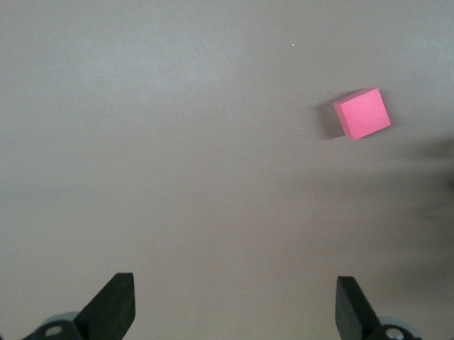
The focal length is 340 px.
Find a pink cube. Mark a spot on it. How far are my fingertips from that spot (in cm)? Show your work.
Where the fingertips would meet: pixel (235, 295), depth ~ 16.4 cm
Pink cube: pixel (362, 112), depth ~ 50.9 cm
Ahead = object depth - fingertip depth = 50.9 - 16.4 = 34.5 cm
Right of the fingertips ~ 16.6 cm
Down from the fingertips ~ -14.1 cm
Distance = sqrt(ahead**2 + right**2 + down**2) = sqrt(34.5**2 + 16.6**2 + (-14.1)**2) = 40.8 cm
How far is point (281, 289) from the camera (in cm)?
64.5
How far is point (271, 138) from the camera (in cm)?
58.4
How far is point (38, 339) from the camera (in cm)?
10.2
